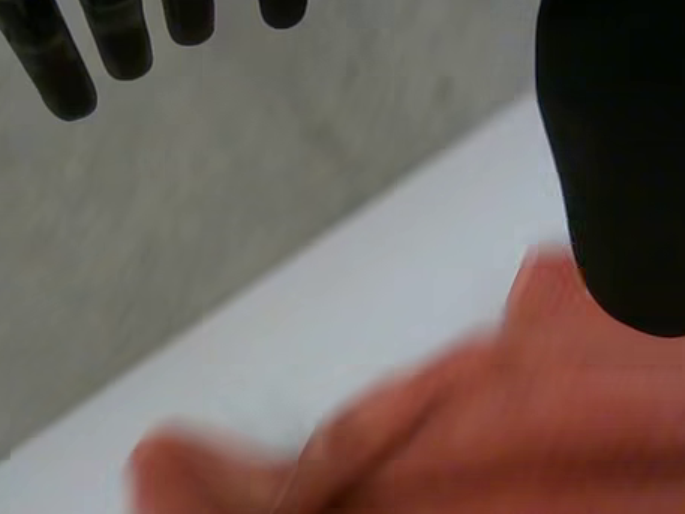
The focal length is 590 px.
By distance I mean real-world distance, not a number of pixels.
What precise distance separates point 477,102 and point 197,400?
534mm

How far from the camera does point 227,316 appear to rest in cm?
64.2

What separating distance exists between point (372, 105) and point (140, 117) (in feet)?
0.914

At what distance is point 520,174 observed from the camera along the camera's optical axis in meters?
0.614

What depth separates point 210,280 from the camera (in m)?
0.657

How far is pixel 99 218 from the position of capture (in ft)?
1.943

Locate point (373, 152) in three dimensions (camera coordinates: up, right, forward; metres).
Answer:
(0.130, 0.038, 0.731)

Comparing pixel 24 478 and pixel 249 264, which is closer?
pixel 24 478

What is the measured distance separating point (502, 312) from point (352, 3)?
1.478ft

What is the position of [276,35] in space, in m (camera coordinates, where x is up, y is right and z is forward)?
(0.249, -0.074, 0.652)

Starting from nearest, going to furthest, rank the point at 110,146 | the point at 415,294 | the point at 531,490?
the point at 531,490 → the point at 415,294 → the point at 110,146

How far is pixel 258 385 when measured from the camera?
0.475 m

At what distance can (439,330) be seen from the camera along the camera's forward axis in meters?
0.427

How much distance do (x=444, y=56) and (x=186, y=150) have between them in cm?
35.6

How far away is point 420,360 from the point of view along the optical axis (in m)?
0.404

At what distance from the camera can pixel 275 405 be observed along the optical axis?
438 mm

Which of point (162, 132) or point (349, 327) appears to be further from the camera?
point (162, 132)
